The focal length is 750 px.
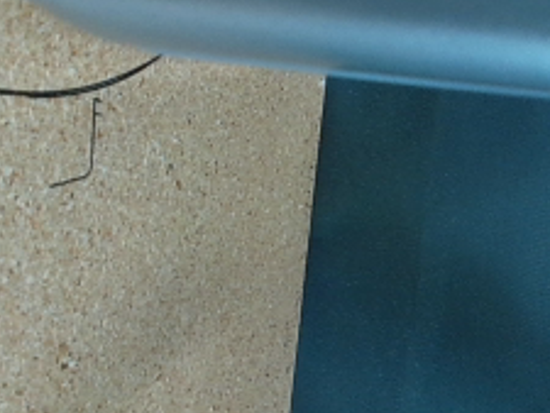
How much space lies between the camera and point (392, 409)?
1.486 ft

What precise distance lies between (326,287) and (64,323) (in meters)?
0.248

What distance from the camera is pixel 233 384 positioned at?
361 millimetres

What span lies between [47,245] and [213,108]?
102 mm

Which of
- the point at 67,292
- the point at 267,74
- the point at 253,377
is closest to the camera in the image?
the point at 67,292

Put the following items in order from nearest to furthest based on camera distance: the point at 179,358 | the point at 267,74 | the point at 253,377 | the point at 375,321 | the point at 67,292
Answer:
the point at 67,292, the point at 179,358, the point at 267,74, the point at 253,377, the point at 375,321

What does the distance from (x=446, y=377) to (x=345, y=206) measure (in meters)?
0.117

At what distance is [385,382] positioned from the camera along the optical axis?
45.0cm

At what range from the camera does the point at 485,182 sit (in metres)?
0.402

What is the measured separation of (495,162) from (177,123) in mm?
205

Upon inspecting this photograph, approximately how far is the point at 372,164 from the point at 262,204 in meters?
0.092

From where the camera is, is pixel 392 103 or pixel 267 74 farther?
pixel 392 103

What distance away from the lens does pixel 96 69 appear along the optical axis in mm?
212

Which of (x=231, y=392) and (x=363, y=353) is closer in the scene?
(x=231, y=392)

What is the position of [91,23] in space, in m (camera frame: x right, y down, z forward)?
(-0.016, -0.016, 0.067)

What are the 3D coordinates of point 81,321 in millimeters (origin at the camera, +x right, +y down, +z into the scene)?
(-57, 34, 227)

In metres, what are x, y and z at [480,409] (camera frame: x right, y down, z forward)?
(0.120, 0.119, 0.434)

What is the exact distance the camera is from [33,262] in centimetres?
20.0

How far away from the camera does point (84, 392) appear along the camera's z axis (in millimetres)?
235

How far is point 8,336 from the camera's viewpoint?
0.196 meters

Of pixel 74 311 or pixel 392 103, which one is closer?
pixel 74 311

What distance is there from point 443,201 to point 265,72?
14.0cm

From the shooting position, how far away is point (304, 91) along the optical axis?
389mm
